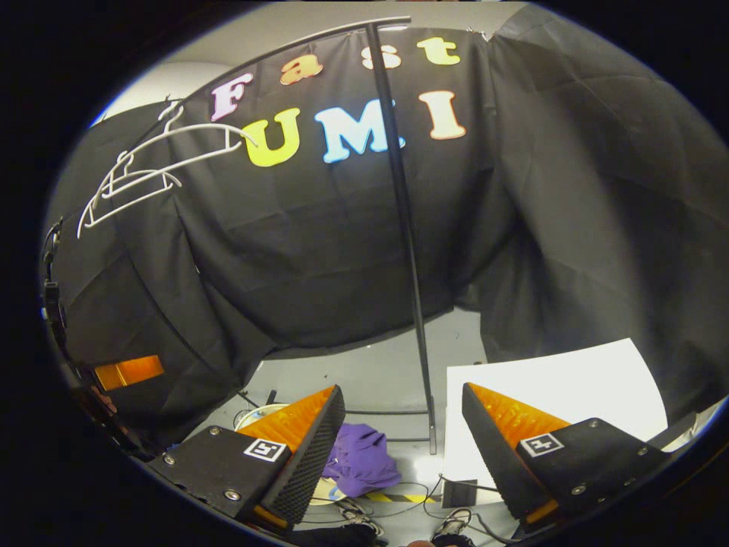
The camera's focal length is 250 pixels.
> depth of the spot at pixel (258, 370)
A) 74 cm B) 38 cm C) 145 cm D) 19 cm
C
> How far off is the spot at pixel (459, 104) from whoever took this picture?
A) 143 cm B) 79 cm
B
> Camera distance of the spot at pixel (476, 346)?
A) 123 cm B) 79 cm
A
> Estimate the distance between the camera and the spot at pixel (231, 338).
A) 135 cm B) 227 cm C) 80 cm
A
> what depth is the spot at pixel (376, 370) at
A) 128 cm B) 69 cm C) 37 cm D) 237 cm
A
